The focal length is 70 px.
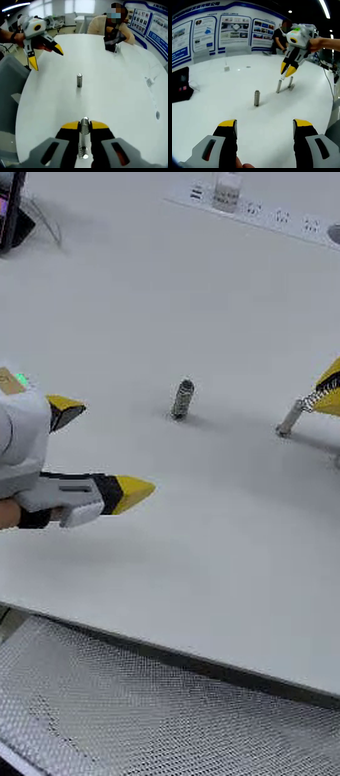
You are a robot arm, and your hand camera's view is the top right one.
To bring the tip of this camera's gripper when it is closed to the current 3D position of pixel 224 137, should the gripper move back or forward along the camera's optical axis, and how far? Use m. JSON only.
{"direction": "back", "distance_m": 0.057}

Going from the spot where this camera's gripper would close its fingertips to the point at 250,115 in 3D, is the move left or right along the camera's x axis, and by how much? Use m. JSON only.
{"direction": "left", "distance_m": 0.033}

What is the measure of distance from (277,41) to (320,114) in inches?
55.47

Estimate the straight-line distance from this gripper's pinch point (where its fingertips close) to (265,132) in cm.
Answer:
7.3

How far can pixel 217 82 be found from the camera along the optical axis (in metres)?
0.351

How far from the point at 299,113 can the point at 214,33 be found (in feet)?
7.385

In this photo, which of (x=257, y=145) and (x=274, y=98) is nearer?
(x=257, y=145)

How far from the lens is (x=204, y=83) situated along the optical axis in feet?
1.093

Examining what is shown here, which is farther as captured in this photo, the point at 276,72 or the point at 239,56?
the point at 239,56

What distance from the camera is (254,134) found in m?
0.151

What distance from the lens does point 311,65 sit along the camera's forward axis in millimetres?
1010

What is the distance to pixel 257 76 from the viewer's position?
43.0 cm

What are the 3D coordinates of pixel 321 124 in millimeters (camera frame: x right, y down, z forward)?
(214, 137, 145)

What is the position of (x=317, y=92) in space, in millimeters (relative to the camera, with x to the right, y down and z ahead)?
(339, 46, 307)

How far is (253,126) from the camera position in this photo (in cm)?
17.0

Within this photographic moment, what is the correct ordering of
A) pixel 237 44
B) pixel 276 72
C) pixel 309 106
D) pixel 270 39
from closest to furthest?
pixel 309 106 → pixel 276 72 → pixel 237 44 → pixel 270 39

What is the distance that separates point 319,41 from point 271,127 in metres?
0.365

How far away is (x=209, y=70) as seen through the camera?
0.489 m

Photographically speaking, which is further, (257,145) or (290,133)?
(290,133)

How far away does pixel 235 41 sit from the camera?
6.069ft

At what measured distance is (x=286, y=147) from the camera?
0.371ft

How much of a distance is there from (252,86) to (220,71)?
0.300 m

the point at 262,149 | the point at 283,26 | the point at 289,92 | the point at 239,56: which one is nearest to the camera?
the point at 262,149

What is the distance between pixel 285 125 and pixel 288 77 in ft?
1.113

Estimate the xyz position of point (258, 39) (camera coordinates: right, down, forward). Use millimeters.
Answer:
(64, -1502, 2159)

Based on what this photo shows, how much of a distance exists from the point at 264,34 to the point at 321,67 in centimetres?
205.7

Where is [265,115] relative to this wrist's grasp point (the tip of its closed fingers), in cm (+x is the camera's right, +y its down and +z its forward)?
(1.1, 3.1, 8.9)
